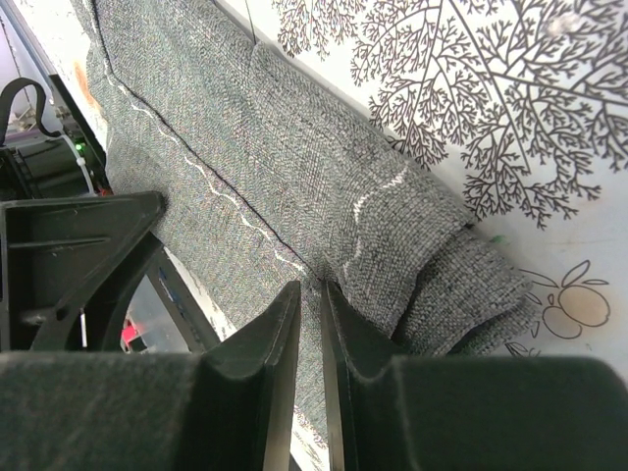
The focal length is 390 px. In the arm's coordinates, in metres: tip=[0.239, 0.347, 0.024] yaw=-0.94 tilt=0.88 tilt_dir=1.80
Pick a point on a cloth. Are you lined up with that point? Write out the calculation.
Cloth: at (285, 190)
Where the gripper would land if lowered vertically: (314, 287)
Error right in the picture ≈ -0.016 m
Error up in the picture ≈ 0.036 m
Picture right, in the arm's axes = (cos(yaw), sin(yaw)) = (cos(-0.94), sin(-0.94)) = (0.590, -0.808)
Picture up, in the arm's axes = (-sin(yaw), cos(yaw)) = (0.808, 0.590)
Move = error right × picture right + error up × picture up = -0.016 × (0.590, -0.808) + 0.036 × (0.808, 0.590) = (0.020, 0.034) m
Target = tip + move = (0.239, 0.347) + (0.020, 0.034) = (0.259, 0.381) m
Length of the move = √(0.020² + 0.034²) = 0.039 m
Lined up (within 0.02 m)? 0.039 ≥ 0.02, so no
